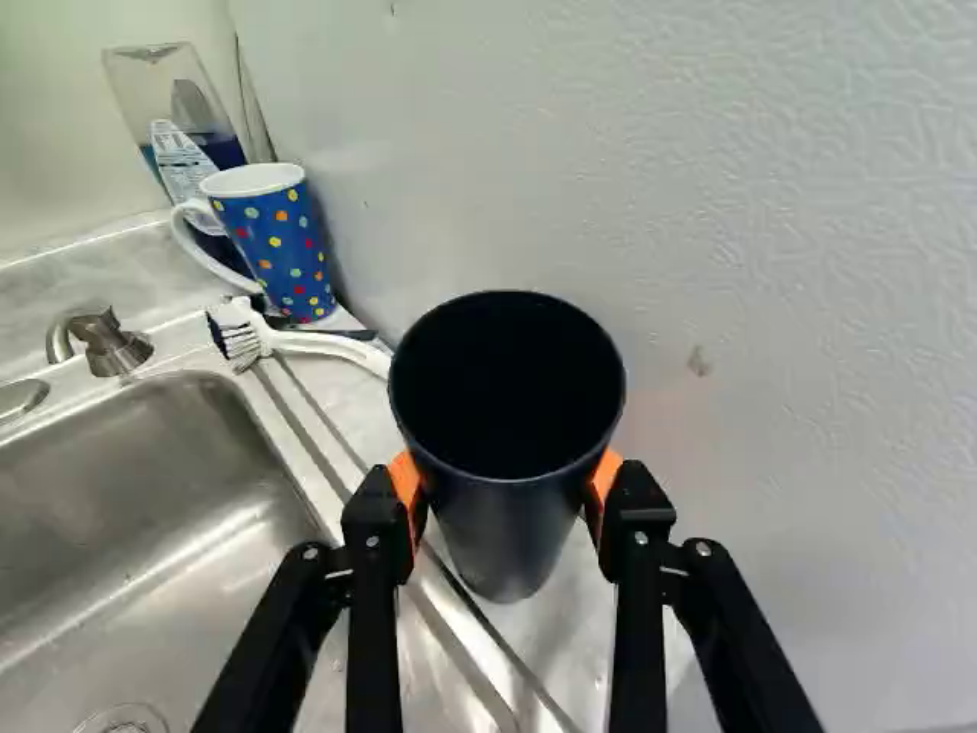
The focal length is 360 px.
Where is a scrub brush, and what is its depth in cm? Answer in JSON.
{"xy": [246, 339], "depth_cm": 34.0}
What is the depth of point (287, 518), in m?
0.44
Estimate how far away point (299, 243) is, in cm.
35.4
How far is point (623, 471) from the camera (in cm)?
13.3
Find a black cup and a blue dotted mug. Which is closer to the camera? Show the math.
Black cup: at (507, 377), depth ~ 15.6 cm
Blue dotted mug: at (260, 202), depth ~ 31.1 cm
Comparison: 15.6 < 31.1
Closer to the camera: black cup
